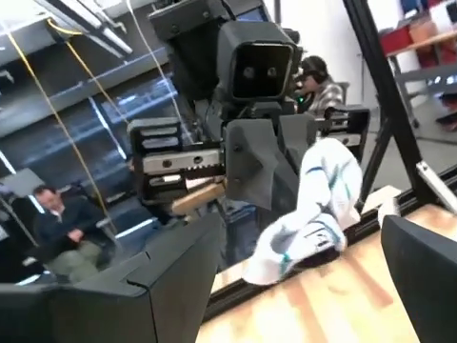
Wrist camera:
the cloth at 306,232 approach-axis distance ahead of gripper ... 1cm
